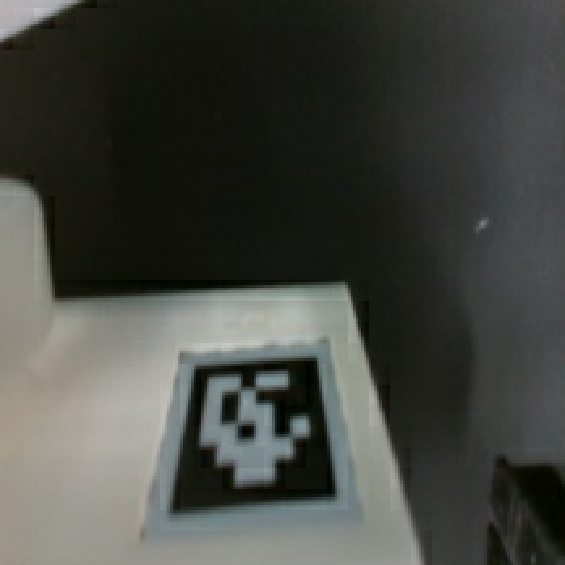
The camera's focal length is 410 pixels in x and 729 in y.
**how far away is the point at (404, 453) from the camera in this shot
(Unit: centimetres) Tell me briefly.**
Somewhere near 9.0 cm.

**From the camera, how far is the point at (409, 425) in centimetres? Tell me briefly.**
8.9 cm from the camera.

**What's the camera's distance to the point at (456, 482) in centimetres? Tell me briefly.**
9.3 cm or so.

